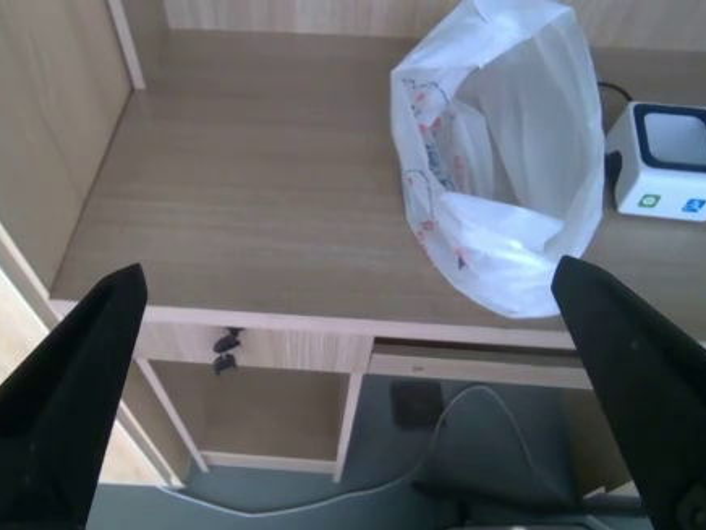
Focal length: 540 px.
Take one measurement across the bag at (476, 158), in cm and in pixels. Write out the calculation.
Physical size ~ 18.2 cm
Edge pixels: (400, 158), (601, 158)
Size in pixels = 601 - 400 = 201 px
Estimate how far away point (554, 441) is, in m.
1.174
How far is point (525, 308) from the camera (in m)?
0.482
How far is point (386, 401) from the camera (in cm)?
123.1
